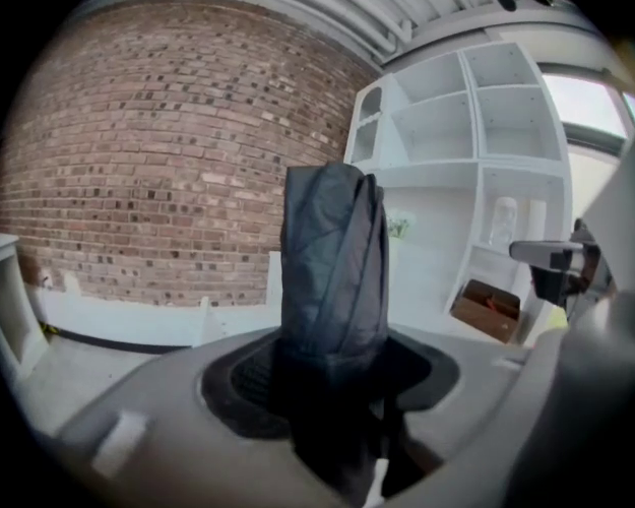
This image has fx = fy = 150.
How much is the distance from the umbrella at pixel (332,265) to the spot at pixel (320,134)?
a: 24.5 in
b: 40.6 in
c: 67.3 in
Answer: b: 40.6 in
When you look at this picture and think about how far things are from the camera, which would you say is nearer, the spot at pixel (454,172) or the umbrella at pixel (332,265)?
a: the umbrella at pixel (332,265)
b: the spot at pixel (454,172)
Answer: a: the umbrella at pixel (332,265)
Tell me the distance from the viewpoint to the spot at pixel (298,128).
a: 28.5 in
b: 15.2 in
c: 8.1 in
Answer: a: 28.5 in
